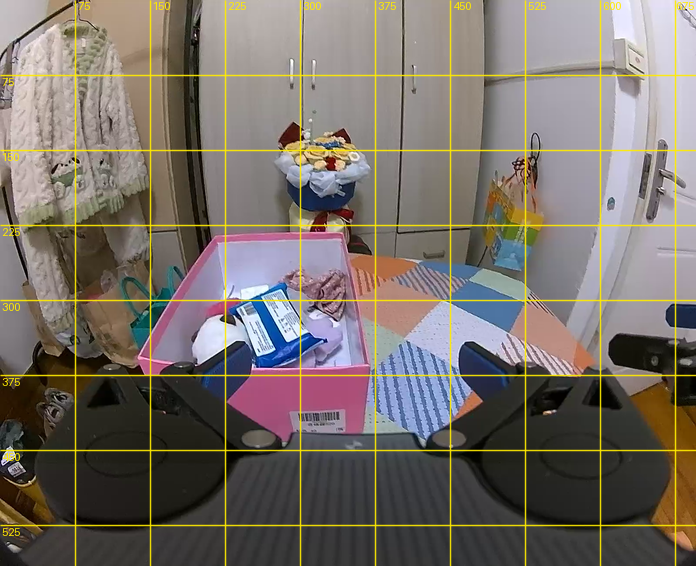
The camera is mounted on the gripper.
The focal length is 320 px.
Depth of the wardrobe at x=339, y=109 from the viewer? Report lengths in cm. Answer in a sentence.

I'd say 101.0 cm.

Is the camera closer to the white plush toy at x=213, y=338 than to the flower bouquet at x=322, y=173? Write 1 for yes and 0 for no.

1

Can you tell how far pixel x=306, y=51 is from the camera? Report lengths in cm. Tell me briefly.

89.5 cm or so.

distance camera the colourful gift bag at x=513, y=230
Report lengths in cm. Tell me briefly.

Looks like 85.7 cm.

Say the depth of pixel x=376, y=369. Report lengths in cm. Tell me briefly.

39.4 cm or so.

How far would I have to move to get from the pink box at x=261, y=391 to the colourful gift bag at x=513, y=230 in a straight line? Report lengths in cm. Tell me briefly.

Around 84.5 cm.

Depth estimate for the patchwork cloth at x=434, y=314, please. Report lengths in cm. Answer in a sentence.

I'd say 49.4 cm.

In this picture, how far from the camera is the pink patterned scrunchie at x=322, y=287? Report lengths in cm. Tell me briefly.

Maybe 44.3 cm.

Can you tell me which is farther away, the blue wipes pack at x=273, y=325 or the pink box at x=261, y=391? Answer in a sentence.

My answer is the blue wipes pack.

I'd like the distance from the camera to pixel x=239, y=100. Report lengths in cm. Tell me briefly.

About 92.6 cm.

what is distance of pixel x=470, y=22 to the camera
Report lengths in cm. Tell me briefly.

Somewhere near 92.1 cm.

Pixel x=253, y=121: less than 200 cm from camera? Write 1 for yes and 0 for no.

1

